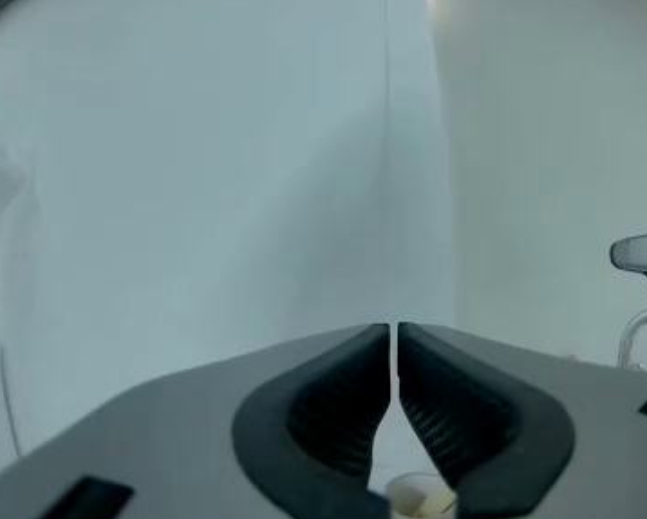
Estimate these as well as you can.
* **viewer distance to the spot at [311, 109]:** 18.5 in
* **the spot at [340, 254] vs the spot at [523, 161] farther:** The spot at [523, 161]
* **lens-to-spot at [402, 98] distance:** 17.2 in
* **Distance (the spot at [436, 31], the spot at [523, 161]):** 18.9 in
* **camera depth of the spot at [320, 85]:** 18.5 in
